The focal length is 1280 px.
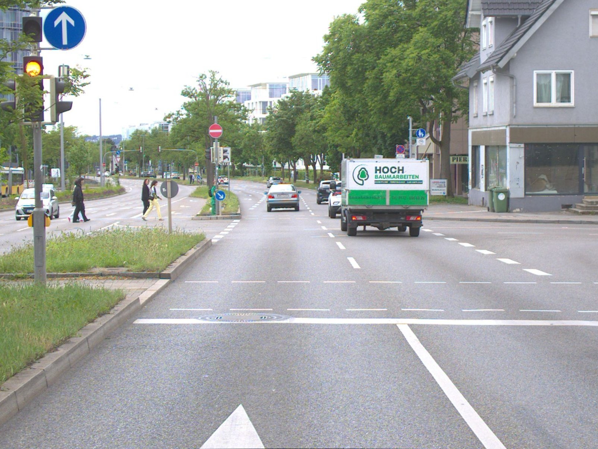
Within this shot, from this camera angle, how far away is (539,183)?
53384mm

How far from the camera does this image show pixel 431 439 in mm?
7860

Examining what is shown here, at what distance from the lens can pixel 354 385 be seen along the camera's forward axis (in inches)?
395

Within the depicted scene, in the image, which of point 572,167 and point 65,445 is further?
point 572,167

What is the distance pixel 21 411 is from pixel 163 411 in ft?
3.32

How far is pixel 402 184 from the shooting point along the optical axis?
33709 mm

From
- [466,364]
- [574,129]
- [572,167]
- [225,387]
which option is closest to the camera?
[225,387]

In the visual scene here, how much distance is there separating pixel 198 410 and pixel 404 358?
9.99 feet

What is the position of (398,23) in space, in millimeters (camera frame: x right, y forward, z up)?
(5418, 69808, 10906)

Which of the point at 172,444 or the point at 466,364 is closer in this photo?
the point at 172,444

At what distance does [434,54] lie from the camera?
221 feet

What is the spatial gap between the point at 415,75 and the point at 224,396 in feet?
195

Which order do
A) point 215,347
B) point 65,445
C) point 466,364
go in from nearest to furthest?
point 65,445 → point 466,364 → point 215,347

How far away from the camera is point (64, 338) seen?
36.0ft

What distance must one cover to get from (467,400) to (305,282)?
408 inches

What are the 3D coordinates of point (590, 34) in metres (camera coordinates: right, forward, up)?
(12.05, 52.92, 7.79)

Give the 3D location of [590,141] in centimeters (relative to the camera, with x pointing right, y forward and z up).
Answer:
(1212, 5319, 339)

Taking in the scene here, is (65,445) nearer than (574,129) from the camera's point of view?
Yes

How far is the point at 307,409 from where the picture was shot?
349 inches

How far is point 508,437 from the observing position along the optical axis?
319 inches

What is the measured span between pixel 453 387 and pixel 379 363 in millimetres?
1423

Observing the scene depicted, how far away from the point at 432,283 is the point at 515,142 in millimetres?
35827

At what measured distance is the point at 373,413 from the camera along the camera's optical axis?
8.86 m
